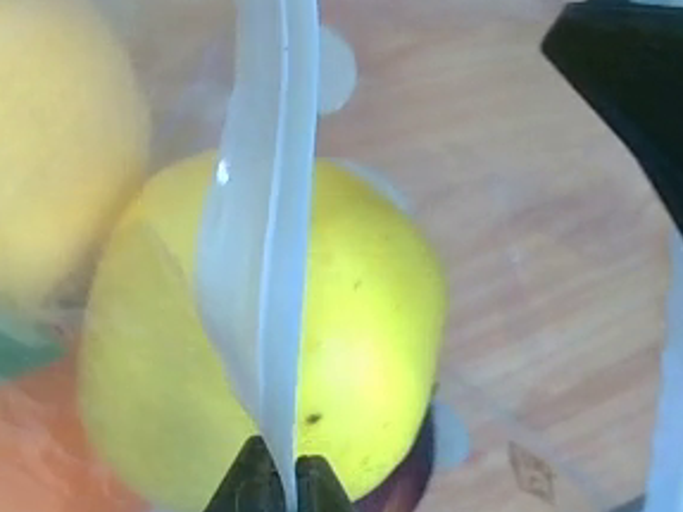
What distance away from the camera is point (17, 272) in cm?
19.2

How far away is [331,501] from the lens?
0.382 feet

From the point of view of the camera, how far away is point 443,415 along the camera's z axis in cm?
44.2

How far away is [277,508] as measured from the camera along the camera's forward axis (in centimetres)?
11.3

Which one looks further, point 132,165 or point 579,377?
point 579,377

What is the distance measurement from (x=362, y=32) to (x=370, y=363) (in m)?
0.28

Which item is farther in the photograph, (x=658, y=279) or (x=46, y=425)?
(x=658, y=279)

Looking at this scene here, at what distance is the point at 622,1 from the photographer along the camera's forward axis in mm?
175

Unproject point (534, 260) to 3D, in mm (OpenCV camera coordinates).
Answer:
(96, 3, 472)

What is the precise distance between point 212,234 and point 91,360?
0.128 feet

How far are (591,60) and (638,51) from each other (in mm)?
11

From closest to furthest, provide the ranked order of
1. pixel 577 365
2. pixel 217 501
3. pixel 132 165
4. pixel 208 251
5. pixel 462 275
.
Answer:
pixel 217 501 < pixel 208 251 < pixel 132 165 < pixel 462 275 < pixel 577 365

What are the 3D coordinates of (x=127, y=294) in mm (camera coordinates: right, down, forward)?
(-41, 7, 177)

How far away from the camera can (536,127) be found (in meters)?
0.48

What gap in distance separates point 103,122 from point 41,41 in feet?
0.07

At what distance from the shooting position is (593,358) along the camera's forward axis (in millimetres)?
490

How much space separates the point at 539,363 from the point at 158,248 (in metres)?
0.33

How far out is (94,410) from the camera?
7.22 inches

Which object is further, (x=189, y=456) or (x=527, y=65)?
(x=527, y=65)

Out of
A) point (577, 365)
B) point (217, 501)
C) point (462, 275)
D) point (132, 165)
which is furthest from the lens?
point (577, 365)

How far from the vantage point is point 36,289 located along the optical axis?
193mm

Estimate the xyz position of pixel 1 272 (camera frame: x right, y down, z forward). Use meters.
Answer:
(-0.072, 0.003, 0.193)
